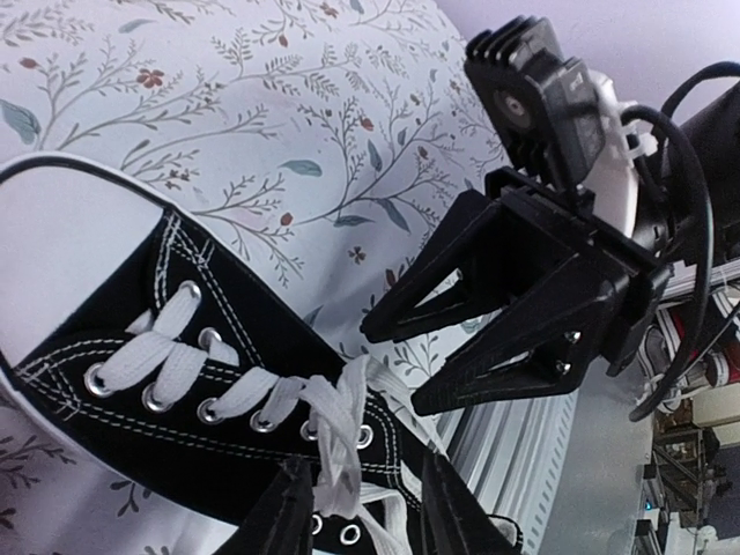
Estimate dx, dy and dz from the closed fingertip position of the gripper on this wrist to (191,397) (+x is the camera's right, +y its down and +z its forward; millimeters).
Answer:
(-50, -17, 6)

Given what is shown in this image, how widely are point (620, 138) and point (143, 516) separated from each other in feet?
0.683

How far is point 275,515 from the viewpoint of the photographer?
2.57 inches

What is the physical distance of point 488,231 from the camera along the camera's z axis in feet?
0.539

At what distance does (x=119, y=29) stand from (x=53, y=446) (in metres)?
0.191

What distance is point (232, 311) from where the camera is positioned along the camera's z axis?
5.08 inches

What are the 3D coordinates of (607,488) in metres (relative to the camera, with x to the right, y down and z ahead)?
(0.298, 0.268, 0.375)

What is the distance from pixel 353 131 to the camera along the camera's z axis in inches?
9.51

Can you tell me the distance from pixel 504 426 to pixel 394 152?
21.0 centimetres

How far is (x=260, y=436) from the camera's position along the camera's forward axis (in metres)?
0.113

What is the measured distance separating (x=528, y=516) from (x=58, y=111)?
15.16 inches

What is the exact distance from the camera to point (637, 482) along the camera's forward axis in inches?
18.93

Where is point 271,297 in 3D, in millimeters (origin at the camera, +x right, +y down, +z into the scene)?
(-35, 9, 142)

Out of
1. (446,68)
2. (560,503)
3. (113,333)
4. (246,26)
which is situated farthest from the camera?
(446,68)

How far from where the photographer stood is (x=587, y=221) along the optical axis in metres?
0.142

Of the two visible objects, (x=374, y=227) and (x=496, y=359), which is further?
(x=374, y=227)

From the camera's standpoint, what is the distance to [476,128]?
37.4 centimetres

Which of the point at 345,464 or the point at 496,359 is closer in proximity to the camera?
the point at 345,464

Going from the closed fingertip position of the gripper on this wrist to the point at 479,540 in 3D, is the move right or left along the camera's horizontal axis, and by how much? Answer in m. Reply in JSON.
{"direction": "right", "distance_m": 0.019}

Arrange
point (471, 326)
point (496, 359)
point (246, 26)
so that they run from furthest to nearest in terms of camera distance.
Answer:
point (471, 326) > point (246, 26) > point (496, 359)

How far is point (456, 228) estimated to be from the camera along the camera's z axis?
0.537 ft

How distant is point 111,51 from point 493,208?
19.6 cm

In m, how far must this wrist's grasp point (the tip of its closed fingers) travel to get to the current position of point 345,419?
0.017

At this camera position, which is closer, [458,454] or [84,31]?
[84,31]

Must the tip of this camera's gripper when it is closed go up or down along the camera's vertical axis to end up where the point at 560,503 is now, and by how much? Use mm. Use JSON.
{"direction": "down", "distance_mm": 158}

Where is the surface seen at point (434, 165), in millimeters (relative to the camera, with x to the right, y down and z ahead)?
(52, -82, 294)

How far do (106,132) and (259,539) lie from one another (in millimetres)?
161
